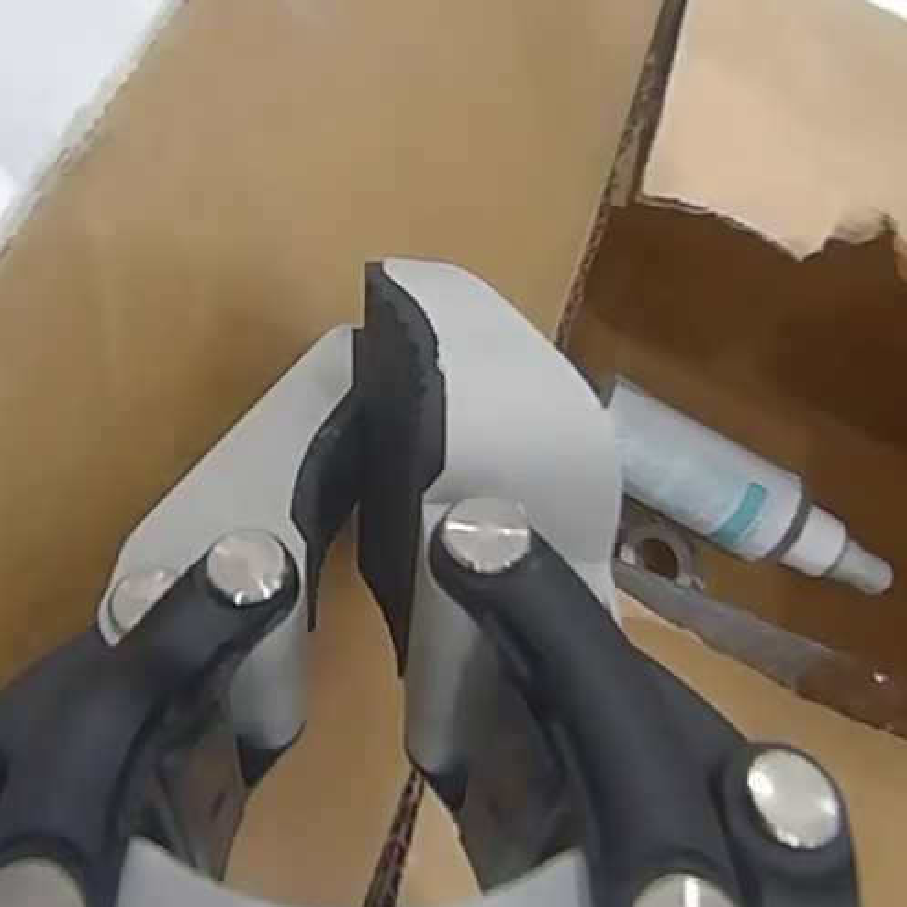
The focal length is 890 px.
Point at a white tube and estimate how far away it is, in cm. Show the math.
Pixel: (735, 498)
Edges: (717, 545), (765, 459)
Size in the image = √((765 - 717)² + (545 - 459)²) = 98 px
True size ≈ 3.8 cm
Distance = focal length · true size / size in the image = 890 · 3.8 / 98 = 34.5 cm
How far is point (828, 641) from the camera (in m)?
0.343
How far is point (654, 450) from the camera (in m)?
0.332
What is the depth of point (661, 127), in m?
0.226
